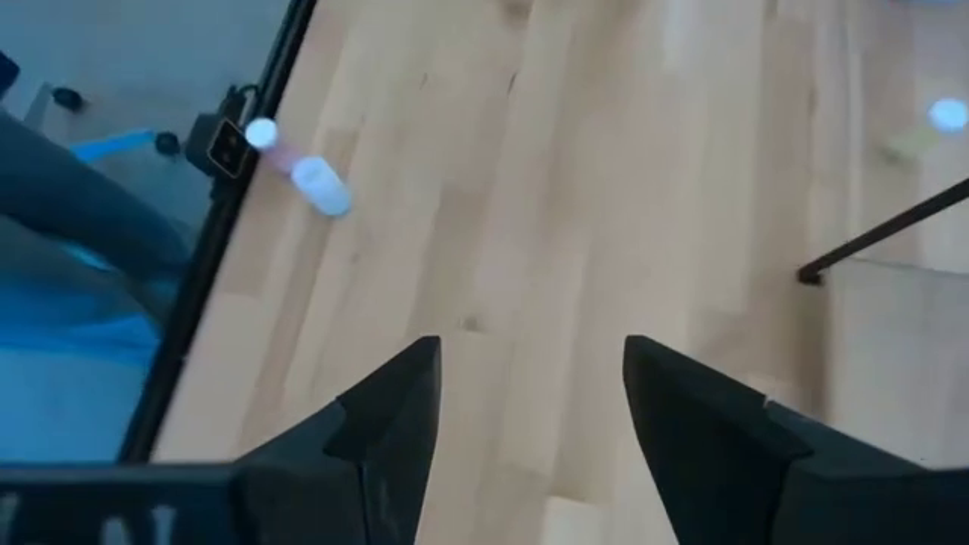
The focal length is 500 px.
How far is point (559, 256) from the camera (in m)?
0.442
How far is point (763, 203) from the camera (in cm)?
44.6
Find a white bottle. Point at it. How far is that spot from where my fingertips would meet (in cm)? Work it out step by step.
Where the fingertips would meet: at (530, 355), depth ≈ 10.9 cm
White bottle: at (314, 179), depth ≈ 40.9 cm
Ahead = object depth - fingertip depth = 40.9 - 10.9 = 30.0 cm
Right of the fingertips ≈ -15.0 cm
Down from the fingertips ≈ -9.4 cm
Straight-line distance = sqrt(ahead^2 + right^2 + down^2) = sqrt(30.0^2 + (-15.0)^2 + (-9.4)^2) = 34.8 cm
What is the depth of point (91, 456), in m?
1.219
